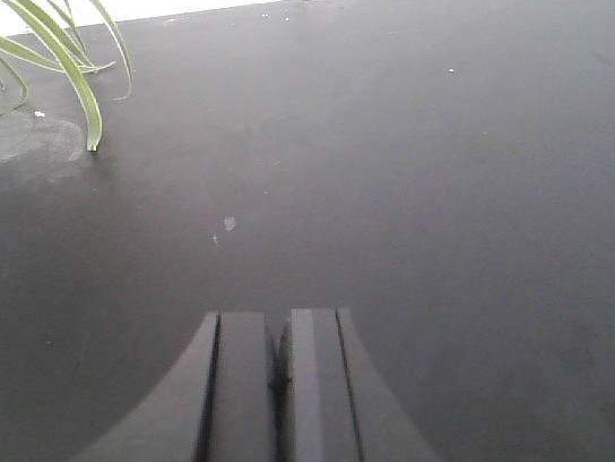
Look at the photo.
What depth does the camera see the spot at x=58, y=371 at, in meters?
0.284 meters, roughly.

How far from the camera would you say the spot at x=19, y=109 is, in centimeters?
Close to 55.2 centimeters.

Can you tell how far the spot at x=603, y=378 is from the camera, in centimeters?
The depth is 25.2 centimeters.

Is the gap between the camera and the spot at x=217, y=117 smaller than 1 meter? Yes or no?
yes

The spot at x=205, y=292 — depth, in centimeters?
Maybe 32.1 centimeters.

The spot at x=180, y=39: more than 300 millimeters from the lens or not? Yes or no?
yes

